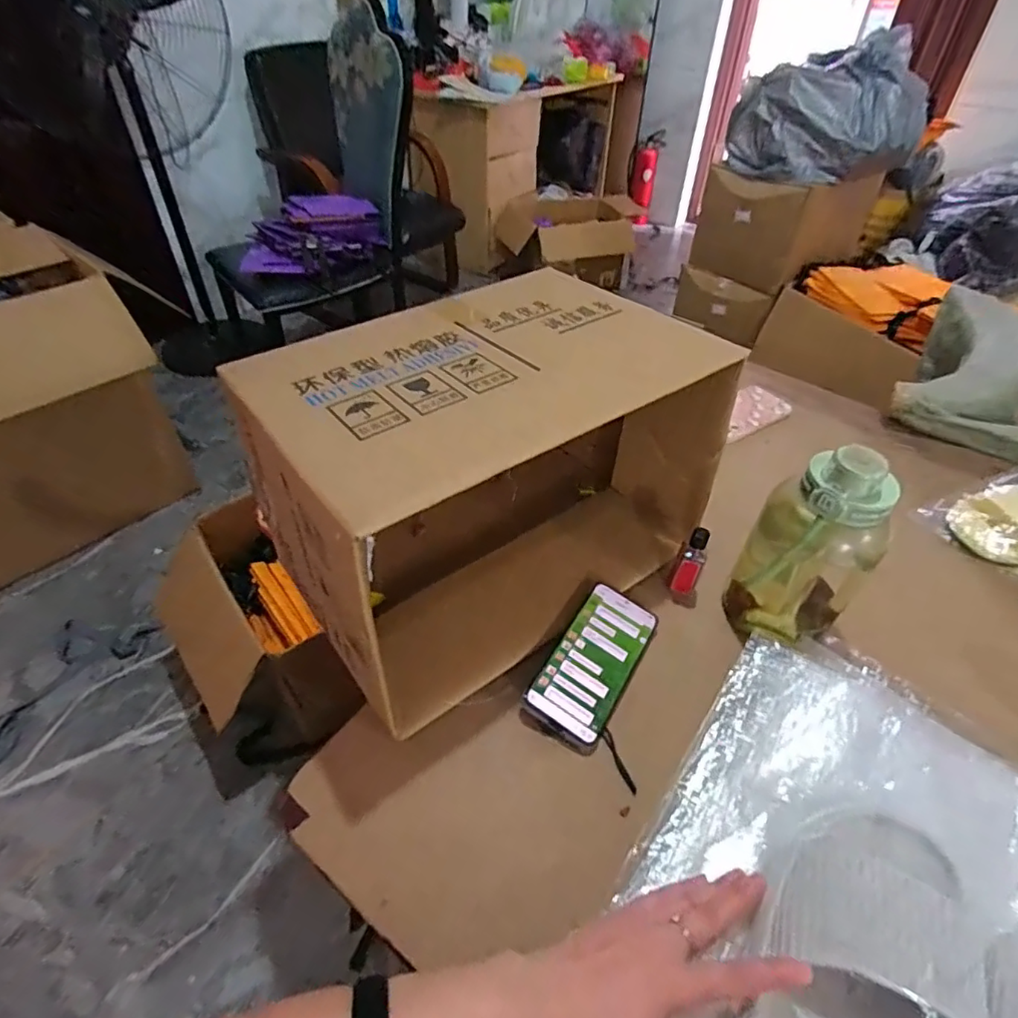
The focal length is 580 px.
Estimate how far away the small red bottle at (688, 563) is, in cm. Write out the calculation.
Edges: (703, 527), (676, 598)
Physical size across the line of sight: about 8.1 cm
Size in the image = sqrt((703 - 676)^2 + (598 - 527)^2) = 76 px
Distance from the camera = focal length * physical size / size in the image = 580 * 8.1 / 76 = 61.8 cm
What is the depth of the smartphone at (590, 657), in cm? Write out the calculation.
Edges: (633, 602), (552, 731)
Physical size across the line of sight: about 14.8 cm
Size in the image = sqrt((633 - 552)^2 + (731 - 602)^2) = 152 px
Distance from the camera = focal length * physical size / size in the image = 580 * 14.8 / 152 = 56.5 cm
